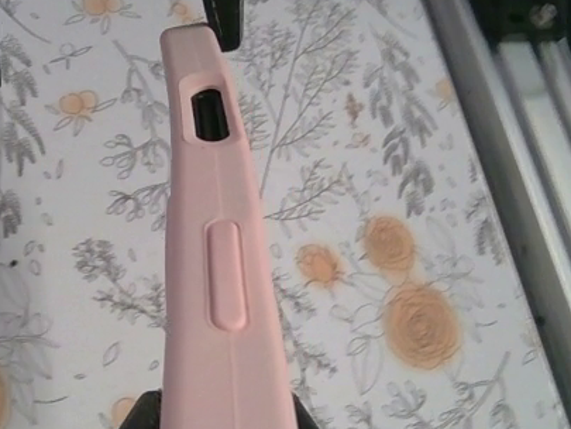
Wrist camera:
Question: Please give distance of the pink phone case at (227, 289) from point (107, 33).
Answer: 25cm

Question: What's the z-distance of the pink phone case at (227, 289) from the camera?
Answer: 7cm

Question: how far is it point (289, 45) to point (30, 140)
Answer: 14cm

Question: Out of point (513, 27) and point (30, 140), which is closer in?
Answer: point (30, 140)

